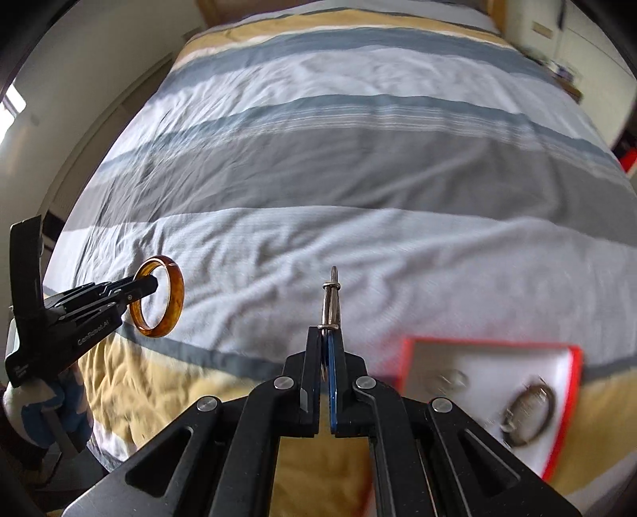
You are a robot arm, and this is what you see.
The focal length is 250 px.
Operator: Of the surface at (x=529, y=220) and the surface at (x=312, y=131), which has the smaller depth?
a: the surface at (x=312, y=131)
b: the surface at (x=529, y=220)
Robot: b
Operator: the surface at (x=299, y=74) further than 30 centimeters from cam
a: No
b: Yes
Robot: b
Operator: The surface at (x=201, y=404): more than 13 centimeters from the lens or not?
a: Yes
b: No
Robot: b
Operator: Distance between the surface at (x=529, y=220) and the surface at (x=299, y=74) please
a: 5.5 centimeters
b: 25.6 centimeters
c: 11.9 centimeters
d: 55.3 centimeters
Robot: d
